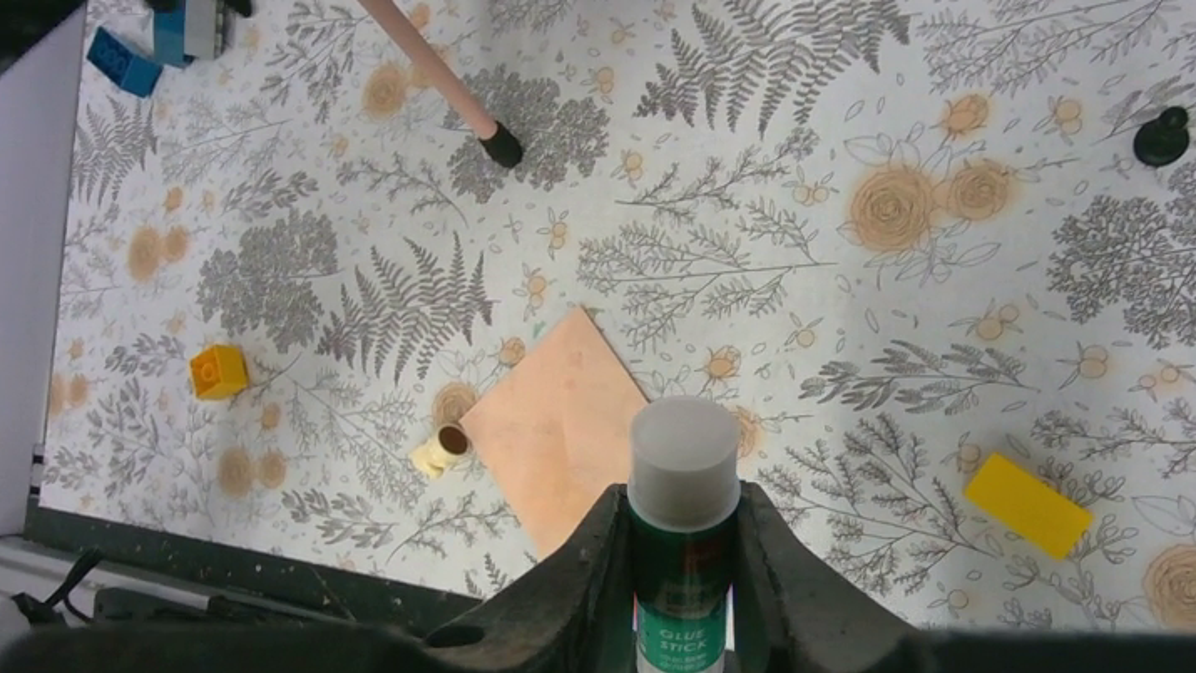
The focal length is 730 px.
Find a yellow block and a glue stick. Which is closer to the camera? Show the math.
Yellow block: at (1047, 519), depth ≈ 32.1 cm
Glue stick: at (683, 486), depth ≈ 11.4 cm
Comparison: 11.4 < 32.1
Answer: glue stick
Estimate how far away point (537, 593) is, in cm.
8.8
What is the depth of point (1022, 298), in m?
0.339
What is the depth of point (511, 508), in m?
0.444
